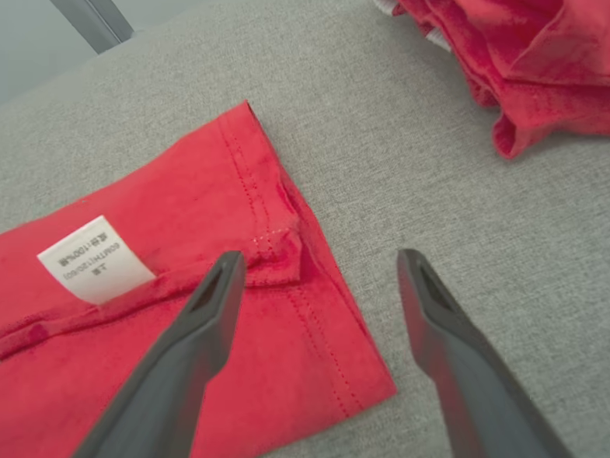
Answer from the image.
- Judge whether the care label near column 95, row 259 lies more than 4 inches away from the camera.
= Yes.
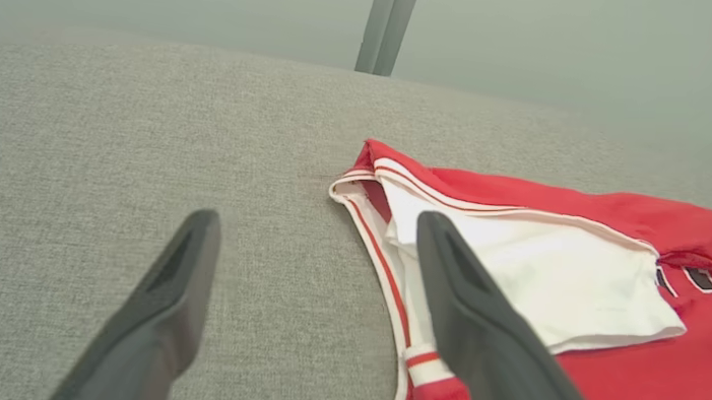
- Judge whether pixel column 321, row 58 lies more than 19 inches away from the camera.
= Yes.
